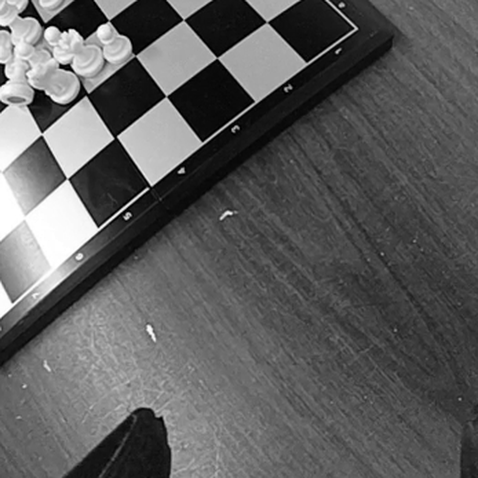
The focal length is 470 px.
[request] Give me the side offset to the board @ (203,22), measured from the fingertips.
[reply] 2.2 inches left
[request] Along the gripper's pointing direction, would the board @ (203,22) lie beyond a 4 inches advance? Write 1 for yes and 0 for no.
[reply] 1
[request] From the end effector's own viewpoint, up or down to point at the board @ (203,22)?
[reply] up
